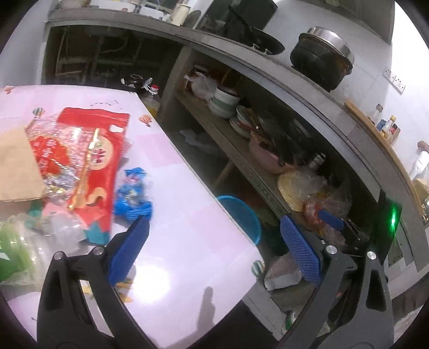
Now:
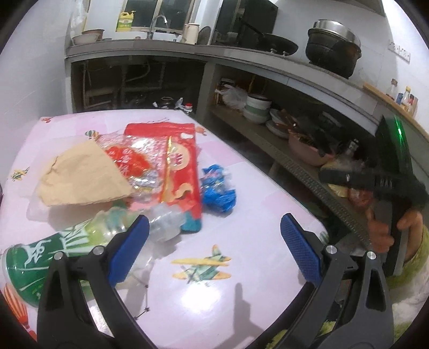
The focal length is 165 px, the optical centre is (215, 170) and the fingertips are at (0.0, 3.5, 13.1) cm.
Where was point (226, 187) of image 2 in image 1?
[142, 198]
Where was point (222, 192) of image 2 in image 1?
[136, 205]
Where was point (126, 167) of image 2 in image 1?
[46, 162]
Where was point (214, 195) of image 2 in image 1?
[125, 207]
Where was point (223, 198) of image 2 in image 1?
[134, 212]
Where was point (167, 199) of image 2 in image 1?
[77, 204]
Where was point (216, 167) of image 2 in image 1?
[138, 172]
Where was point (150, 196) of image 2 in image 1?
[63, 197]
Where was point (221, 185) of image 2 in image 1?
[135, 196]
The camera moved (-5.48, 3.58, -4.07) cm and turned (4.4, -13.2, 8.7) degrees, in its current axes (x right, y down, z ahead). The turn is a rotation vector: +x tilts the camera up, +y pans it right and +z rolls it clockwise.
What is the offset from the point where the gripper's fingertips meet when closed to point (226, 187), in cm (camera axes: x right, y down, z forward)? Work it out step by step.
Same point in image 1: (142, 198)
Lens distortion: too large to triangulate
Estimated depth: about 24.2 cm
Right of the camera = (x - centre x) * depth / focal length = (226 - 215) * 24.2 / 165 = 1.6 cm
Down from the camera = (y - centre y) * depth / focal length = (187 - 170) * 24.2 / 165 = 2.5 cm
Offset = (right, down, depth) - fingertips = (1.6, 2.5, 24.2) - (0.0, 3.5, 13.1) = (1.6, -1.0, 11.1) cm
Between the fingers? no
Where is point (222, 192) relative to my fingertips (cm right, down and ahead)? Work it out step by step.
Same point in image 1: (136, 205)
Lens distortion: too large to triangulate
Estimated depth: about 23.1 cm
Right of the camera = (x - centre x) * depth / focal length = (222 - 215) * 23.1 / 165 = 1.0 cm
Down from the camera = (y - centre y) * depth / focal length = (192 - 170) * 23.1 / 165 = 3.1 cm
Offset = (right, down, depth) - fingertips = (1.0, 3.1, 23.1) - (0.0, 3.5, 13.1) = (1.0, -0.4, 10.0) cm
Between the fingers? no
